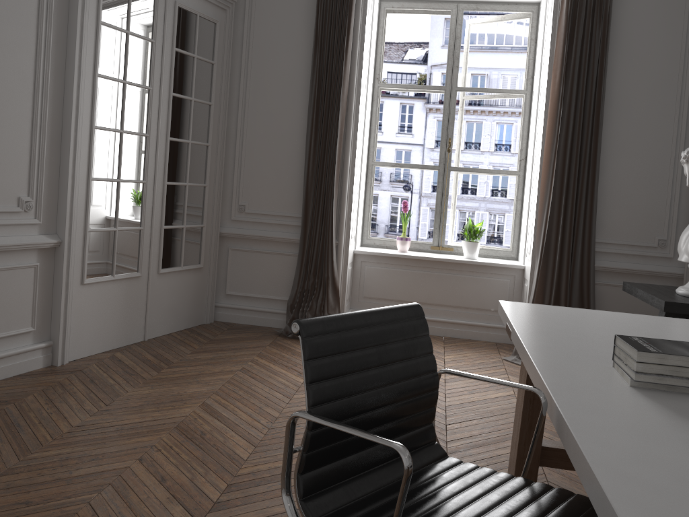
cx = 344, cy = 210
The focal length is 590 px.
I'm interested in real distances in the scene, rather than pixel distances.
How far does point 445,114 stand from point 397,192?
9.87 ft

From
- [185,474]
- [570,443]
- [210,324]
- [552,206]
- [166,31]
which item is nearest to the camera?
[570,443]

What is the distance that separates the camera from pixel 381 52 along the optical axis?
5567mm

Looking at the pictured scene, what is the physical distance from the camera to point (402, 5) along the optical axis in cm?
552

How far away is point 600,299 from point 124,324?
3.60m

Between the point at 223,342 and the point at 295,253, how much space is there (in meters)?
0.98

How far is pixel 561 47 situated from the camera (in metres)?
4.59

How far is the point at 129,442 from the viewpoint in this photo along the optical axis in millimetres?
2728

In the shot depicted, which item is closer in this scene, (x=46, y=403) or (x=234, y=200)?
(x=46, y=403)

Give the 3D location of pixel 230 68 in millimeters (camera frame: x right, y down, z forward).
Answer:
(-963, -1197, 5020)

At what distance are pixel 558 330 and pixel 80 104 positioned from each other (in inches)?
119

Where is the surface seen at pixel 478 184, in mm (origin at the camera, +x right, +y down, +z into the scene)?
(1857, -353, 8271)

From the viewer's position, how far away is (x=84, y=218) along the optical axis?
381cm

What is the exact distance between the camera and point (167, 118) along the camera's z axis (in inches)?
174

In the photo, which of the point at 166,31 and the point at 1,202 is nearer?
the point at 1,202

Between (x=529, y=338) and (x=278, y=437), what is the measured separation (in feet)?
4.63

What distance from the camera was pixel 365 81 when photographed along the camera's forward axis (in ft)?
17.0

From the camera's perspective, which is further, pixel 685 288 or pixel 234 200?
pixel 234 200

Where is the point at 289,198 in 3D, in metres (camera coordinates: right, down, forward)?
(-0.47, -0.10, 5.07)

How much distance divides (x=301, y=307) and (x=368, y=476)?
346 cm

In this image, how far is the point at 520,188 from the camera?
540cm

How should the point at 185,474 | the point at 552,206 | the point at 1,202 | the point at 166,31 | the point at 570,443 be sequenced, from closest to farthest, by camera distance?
the point at 570,443 → the point at 185,474 → the point at 1,202 → the point at 166,31 → the point at 552,206

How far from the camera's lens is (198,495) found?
232 centimetres
